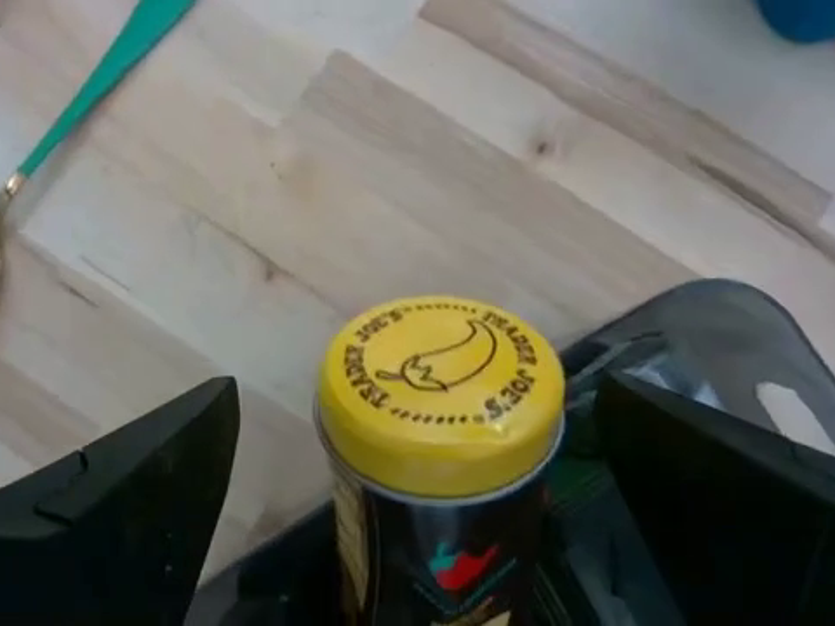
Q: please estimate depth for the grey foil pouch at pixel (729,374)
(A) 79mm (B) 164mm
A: B
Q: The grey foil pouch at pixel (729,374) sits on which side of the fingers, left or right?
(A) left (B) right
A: B
